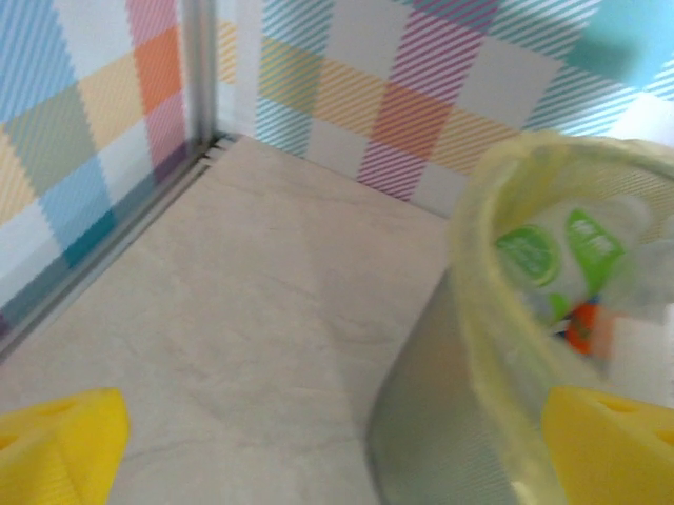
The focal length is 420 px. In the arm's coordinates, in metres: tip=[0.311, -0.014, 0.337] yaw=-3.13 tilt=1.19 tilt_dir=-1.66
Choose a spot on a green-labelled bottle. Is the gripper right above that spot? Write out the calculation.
Green-labelled bottle: at (569, 247)
Spot straight below the gripper: below the image
Gap right in the image ~ 0.152 m
Gap up in the image ~ 0.123 m
Image right, in the arm's axes = (cos(yaw), sin(yaw)) = (cos(-3.13), sin(-3.13)) = (-1.000, -0.012)
Image up, in the arm's axes = (-sin(yaw), cos(yaw)) = (0.012, -1.000)
Move = gap right * image right + gap up * image up = 0.152 * (-1.000, -0.012) + 0.123 * (0.012, -1.000) = (-0.151, -0.125) m
Goal = tip + move = (0.311, -0.014) + (-0.151, -0.125) = (0.160, -0.139) m
Distance to move = sqrt((-0.151)**2 + (-0.125)**2) = 0.196 m
Lined up (within 0.02 m)? 0.196 >= 0.02, so no
